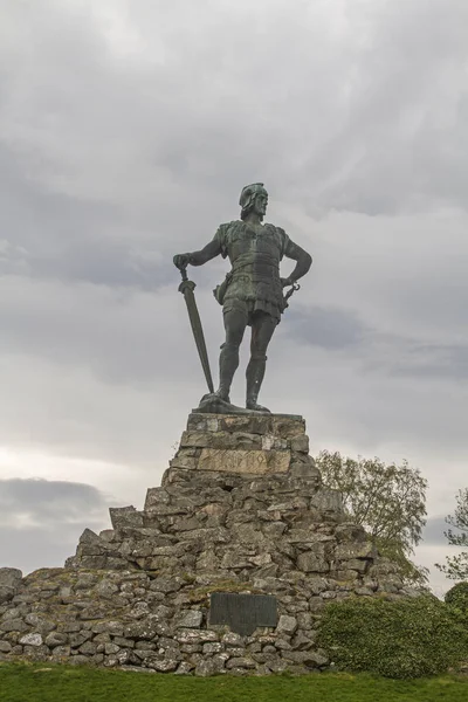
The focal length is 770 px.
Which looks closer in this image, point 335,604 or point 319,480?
point 335,604

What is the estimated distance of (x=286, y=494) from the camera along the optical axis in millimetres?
12172

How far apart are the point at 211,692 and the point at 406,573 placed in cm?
1738

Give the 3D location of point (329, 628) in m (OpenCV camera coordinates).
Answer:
(1.12, 3.26, 9.05)

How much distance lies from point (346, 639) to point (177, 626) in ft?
6.49

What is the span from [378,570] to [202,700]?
405cm

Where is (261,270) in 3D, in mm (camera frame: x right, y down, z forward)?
(522, -1521, 14648)

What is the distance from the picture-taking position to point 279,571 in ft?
34.0

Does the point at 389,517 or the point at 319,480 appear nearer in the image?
the point at 319,480

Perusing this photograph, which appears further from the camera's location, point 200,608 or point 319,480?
point 319,480

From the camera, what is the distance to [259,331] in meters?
14.7

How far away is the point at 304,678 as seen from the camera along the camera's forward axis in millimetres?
8242

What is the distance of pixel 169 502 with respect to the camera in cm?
1195

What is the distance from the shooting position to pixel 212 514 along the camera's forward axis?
11.7 meters

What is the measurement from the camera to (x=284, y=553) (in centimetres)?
1070

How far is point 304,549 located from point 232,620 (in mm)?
2027

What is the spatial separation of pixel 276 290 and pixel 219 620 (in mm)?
7142

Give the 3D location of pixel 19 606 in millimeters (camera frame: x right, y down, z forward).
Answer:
(-2641, 3144, 9492)

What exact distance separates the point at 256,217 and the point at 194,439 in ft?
15.9

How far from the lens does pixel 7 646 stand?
8.76m

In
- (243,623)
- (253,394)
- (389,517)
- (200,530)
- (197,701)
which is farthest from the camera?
(389,517)

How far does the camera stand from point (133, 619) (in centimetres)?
916

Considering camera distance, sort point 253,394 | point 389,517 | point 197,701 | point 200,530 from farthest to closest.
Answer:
point 389,517, point 253,394, point 200,530, point 197,701
